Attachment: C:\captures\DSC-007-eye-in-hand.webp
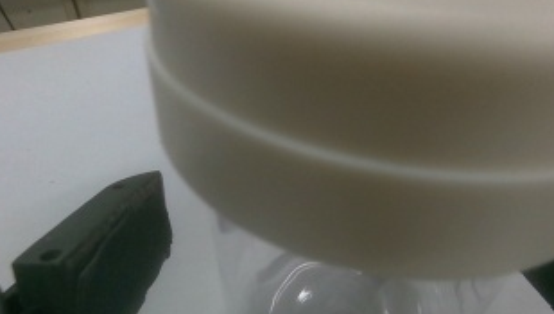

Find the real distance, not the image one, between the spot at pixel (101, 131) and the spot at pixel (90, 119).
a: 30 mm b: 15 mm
b
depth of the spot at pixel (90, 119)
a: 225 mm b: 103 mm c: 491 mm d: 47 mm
a
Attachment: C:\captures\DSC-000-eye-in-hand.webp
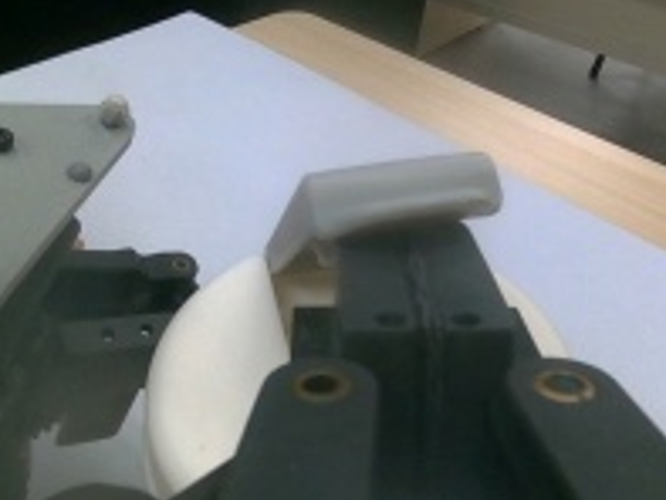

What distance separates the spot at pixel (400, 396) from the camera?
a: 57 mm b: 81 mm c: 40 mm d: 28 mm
b
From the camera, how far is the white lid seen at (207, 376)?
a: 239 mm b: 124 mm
b
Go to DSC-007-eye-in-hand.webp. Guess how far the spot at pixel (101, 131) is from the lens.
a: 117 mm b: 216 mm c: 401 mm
b
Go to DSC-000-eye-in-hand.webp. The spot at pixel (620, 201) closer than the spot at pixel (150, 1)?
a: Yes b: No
a
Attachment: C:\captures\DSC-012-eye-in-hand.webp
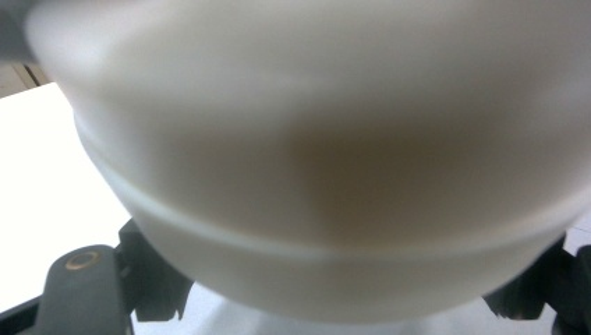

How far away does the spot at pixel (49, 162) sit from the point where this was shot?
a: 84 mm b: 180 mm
b
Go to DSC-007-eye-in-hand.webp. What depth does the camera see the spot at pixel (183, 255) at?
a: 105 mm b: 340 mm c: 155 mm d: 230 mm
c
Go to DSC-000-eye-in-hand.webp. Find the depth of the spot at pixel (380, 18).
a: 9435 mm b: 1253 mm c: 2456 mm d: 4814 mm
b
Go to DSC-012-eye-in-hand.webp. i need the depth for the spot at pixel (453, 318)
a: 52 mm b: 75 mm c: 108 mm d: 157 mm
c
